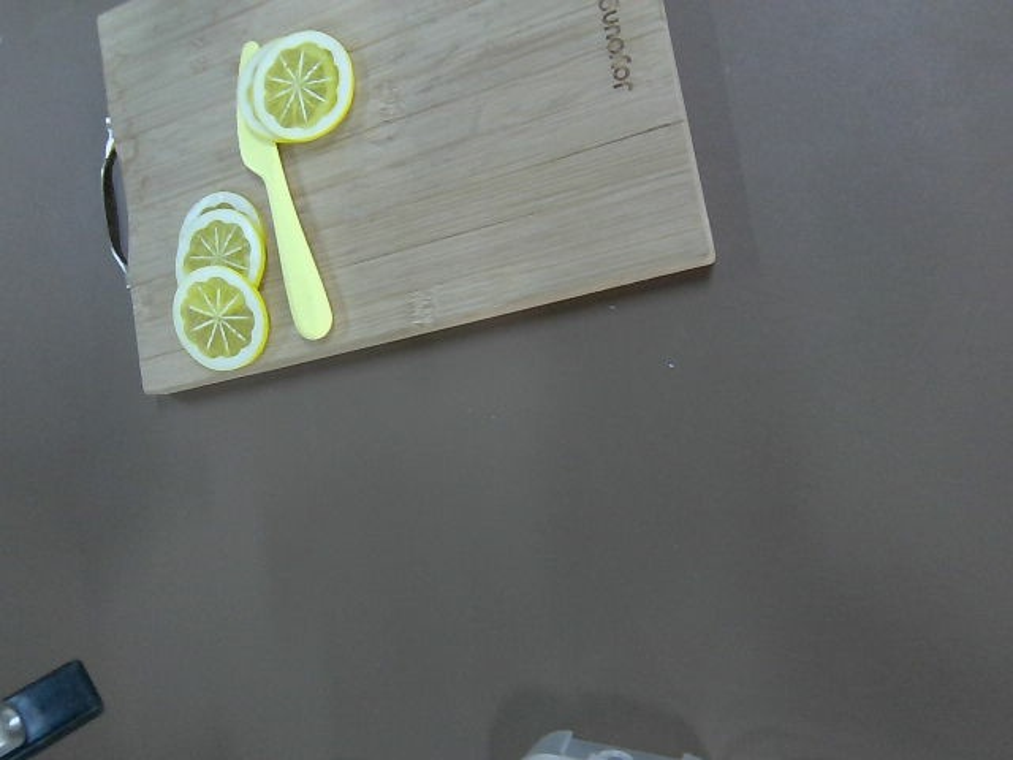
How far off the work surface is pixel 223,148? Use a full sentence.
Relative to the work surface, the height of pixel 223,148 is 0.7 inches.

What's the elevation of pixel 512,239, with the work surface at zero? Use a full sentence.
Pixel 512,239 is 0.7 inches above the work surface.

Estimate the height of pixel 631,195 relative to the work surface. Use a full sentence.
Measured up from the work surface, pixel 631,195 is at 0.7 inches.

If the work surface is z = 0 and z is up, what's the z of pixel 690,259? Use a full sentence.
Measured up from the work surface, pixel 690,259 is at 0.6 inches.

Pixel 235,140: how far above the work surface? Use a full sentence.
Pixel 235,140 is 0.7 inches above the work surface.

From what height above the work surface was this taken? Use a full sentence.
The lens's height over the work surface is 13.7 inches.

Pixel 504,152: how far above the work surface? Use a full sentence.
Relative to the work surface, the height of pixel 504,152 is 0.7 inches.

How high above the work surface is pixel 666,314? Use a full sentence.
Measured up from the work surface, pixel 666,314 is at 0.0 inches.

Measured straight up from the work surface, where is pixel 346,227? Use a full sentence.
Measured up from the work surface, pixel 346,227 is at 0.7 inches.

